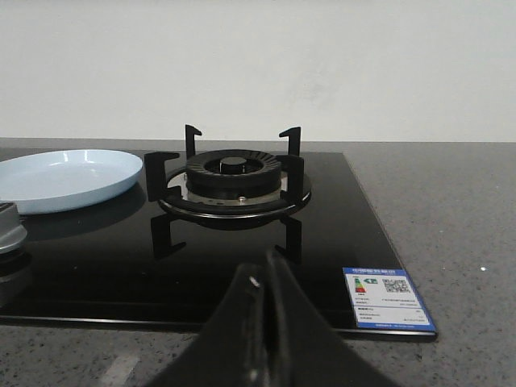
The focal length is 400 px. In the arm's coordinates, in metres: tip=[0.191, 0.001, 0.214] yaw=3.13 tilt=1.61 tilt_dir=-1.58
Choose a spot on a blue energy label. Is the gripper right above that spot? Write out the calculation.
Blue energy label: pixel (386, 299)
Spot straight below the gripper: below the image
Gap right in the image ≈ 0.078 m
Gap up in the image ≈ 0.127 m
Image right, in the arm's axes = (cos(yaw), sin(yaw)) = (cos(3.13), sin(3.13)) = (-1.000, 0.012)
Image up, in the arm's axes = (-sin(yaw), cos(yaw)) = (-0.012, -1.000)
Move = gap right * image right + gap up * image up = 0.078 * (-1.000, 0.012) + 0.127 * (-0.012, -1.000) = (-0.080, -0.126) m
Goal = tip + move = (0.191, 0.001) + (-0.080, -0.126) = (0.111, -0.125) m
Distance to move = sqrt((-0.080)^2 + (-0.126)^2) = 0.149 m
Lined up (within 0.02 m)? 0.149 >= 0.02, so no
